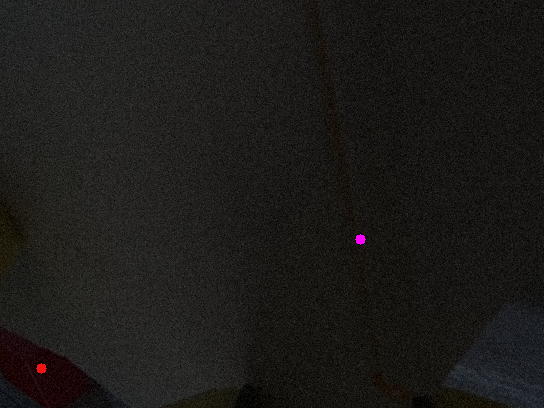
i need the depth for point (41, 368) The depth is 0.292m.
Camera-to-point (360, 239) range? Somewhere near 0.063m.
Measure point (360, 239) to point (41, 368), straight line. approx 0.266m
